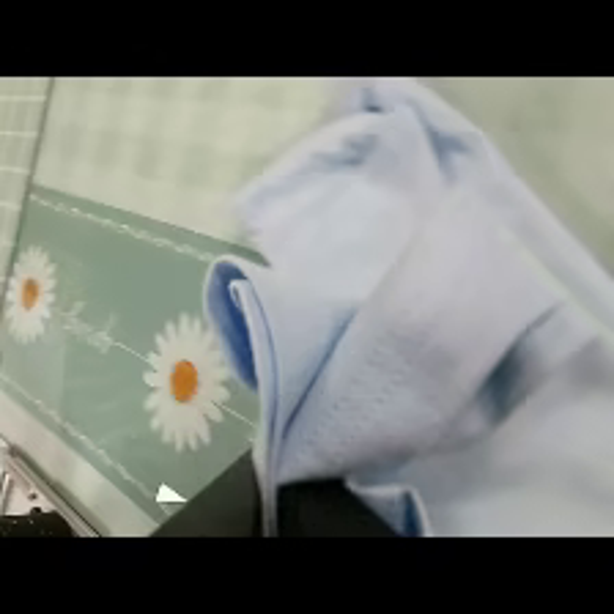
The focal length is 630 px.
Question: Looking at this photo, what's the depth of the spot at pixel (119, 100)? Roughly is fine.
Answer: 26 in

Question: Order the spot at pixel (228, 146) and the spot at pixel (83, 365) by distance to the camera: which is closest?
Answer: the spot at pixel (228, 146)

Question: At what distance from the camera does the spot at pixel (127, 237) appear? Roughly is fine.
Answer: 26 in

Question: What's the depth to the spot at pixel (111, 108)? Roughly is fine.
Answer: 27 in

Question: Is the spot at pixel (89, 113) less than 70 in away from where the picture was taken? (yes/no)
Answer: yes

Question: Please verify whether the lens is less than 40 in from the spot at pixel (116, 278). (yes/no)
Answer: yes

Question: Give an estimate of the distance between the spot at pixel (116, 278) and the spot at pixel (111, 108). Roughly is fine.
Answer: 7 in

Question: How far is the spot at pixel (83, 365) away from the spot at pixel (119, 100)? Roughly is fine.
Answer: 11 in

